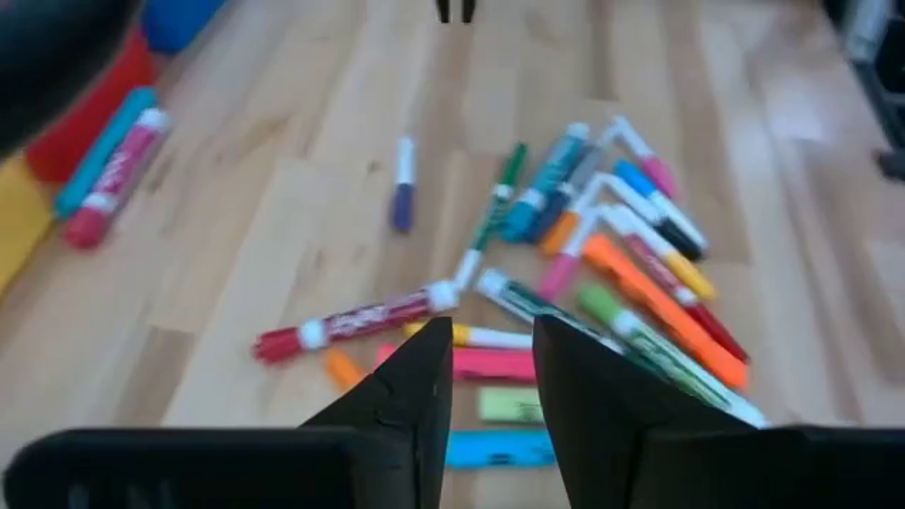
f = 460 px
Guess how far the red marker at (x=89, y=225) is from the lens. Use m. -> Approximately 0.297 m.
Left/right offset of the red marker at (x=89, y=225) with respect to the end effector (m)? -> 0.250 m left.
how far ahead along the gripper direction is the blue marker at (x=529, y=205)
Use m. -> Approximately 0.215 m.
